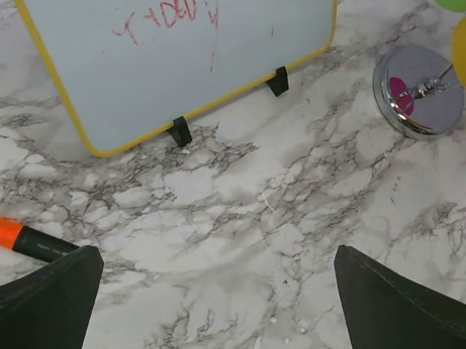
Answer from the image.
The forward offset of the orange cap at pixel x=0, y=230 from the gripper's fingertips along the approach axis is 147 millimeters.
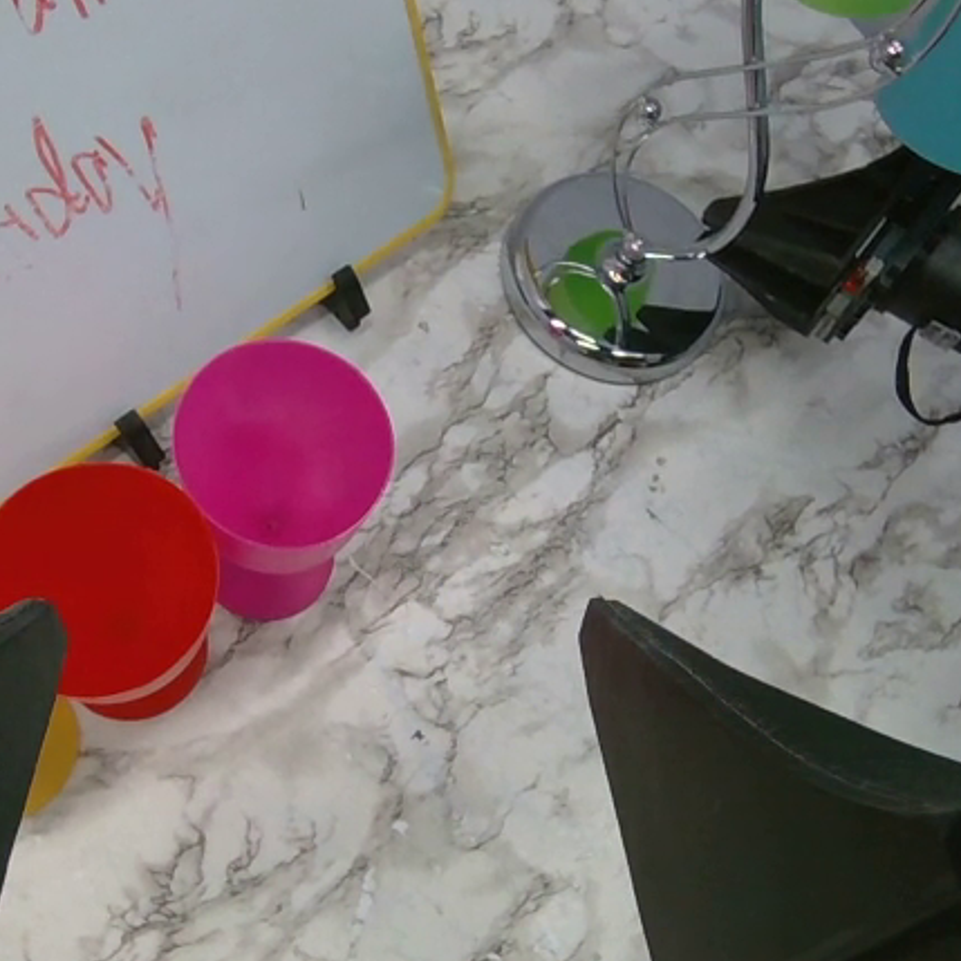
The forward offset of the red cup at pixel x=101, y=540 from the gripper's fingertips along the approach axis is 131 millimeters.
